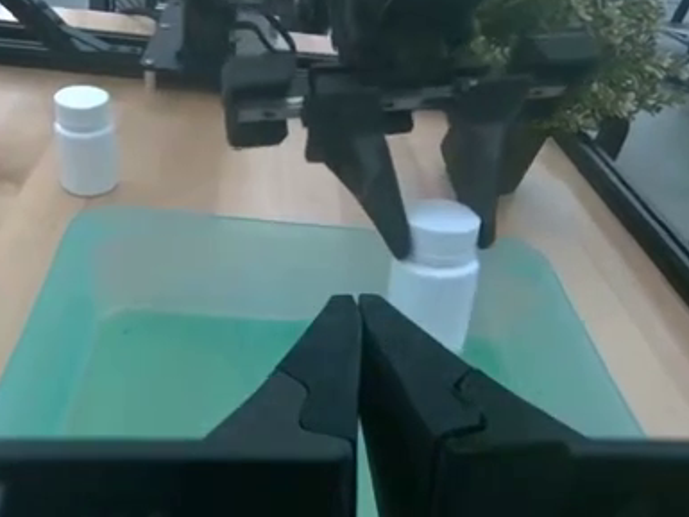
Input: How far off is the spot at pixel <212, 278> from whoever took this picture? Measure in millimetres.
Output: Approx. 324 mm.
Input: Work out how far the spot at pixel <25, 381> is from the camera's viewpoint. Measure in millimetres.
Output: Approx. 225 mm.
Input: Depth to the spot at pixel <587, 512>, please. Measure in millimetres.
Output: Approx. 39 mm.
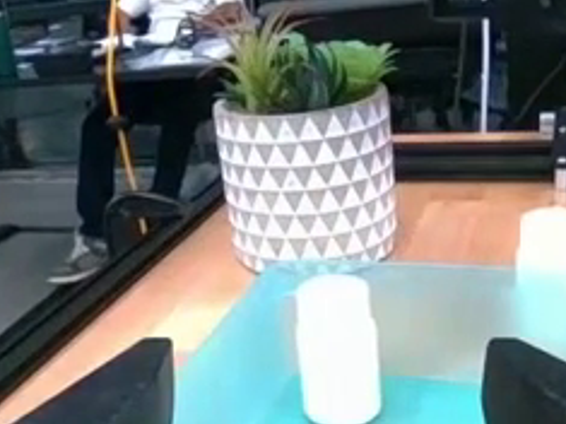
Input: How far off is the spot at pixel <278, 157> from whoever took this picture? Measure in millimetres.
Output: Approx. 541 mm.
Input: Work out how far the spot at pixel <73, 80> is from the camera's viewpoint. Measure in millimetres.
Output: Approx. 2164 mm.
Input: Depth to the spot at pixel <475, 177>, please. Measure in millimetres.
Output: Approx. 745 mm.
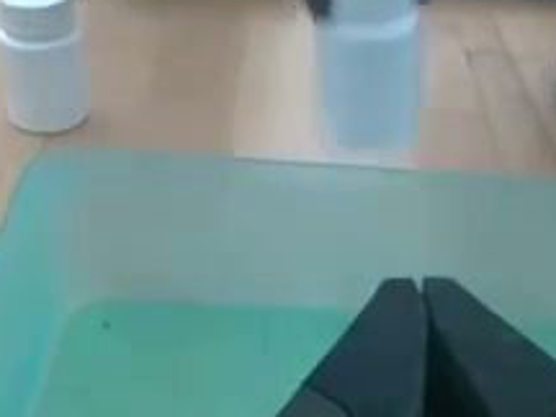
Input: How far off is the spot at pixel <477, 37> from whoever took this picture? Measure in millimetres.
Output: Approx. 552 mm.
Input: Work out how far the spot at pixel <413, 369> is from the camera's viewpoint. Measure in millimetres.
Output: Approx. 81 mm.
Input: Depth to the spot at pixel <168, 312>, please. Measure in millimetres.
Output: Approx. 340 mm.
